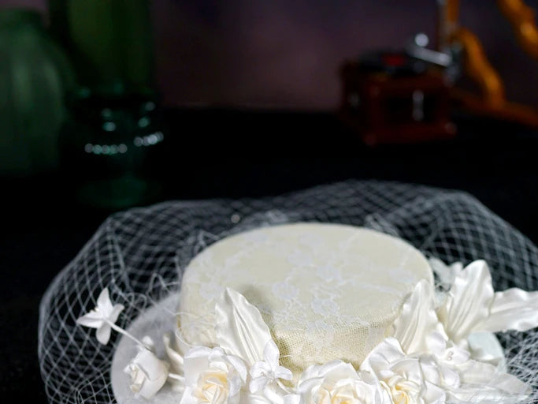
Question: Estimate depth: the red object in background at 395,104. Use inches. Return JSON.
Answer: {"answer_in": 47.5}

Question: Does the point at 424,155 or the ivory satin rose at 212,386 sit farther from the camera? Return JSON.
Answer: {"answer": "point at 424,155"}

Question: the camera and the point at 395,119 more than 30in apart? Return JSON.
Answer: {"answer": true}

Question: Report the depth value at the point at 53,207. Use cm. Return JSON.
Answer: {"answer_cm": 106.9}

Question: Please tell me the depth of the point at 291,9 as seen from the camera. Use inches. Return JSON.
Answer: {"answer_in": 50.3}

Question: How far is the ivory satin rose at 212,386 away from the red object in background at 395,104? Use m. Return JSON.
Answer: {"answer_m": 0.583}

